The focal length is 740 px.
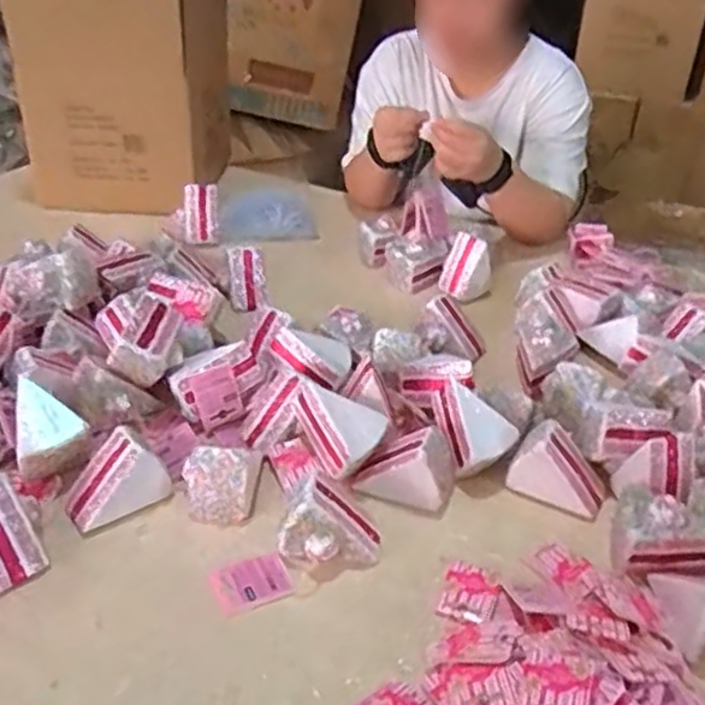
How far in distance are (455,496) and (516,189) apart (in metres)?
0.72

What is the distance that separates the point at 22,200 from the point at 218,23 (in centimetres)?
45.9

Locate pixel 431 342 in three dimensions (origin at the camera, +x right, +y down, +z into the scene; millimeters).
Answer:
(98, -13, 925)

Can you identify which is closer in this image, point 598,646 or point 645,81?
point 598,646

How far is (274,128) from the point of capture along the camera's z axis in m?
2.65

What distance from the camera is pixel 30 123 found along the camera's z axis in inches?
49.90

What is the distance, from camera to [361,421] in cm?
71.0

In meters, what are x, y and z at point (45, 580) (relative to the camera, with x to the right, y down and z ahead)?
(-0.259, 0.192, 0.624)

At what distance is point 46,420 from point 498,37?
1.05 metres

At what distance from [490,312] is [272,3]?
5.302 feet

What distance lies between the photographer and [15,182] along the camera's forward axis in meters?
1.33

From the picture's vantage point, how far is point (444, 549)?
0.68 m

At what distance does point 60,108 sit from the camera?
48.34 inches

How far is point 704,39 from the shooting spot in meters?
2.27

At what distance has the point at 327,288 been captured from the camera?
1.15 metres

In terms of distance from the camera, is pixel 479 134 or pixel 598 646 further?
pixel 479 134

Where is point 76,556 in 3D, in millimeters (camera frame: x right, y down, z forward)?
(-240, 177, 643)

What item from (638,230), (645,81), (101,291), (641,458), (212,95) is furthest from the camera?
(645,81)

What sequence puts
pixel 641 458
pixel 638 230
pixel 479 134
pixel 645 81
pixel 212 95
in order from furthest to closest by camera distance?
pixel 645 81, pixel 638 230, pixel 212 95, pixel 479 134, pixel 641 458

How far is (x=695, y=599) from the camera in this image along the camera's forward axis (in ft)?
1.86

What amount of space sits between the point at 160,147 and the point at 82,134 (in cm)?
14.7

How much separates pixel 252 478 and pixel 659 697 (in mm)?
373

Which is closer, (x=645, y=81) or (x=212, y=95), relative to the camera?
(x=212, y=95)
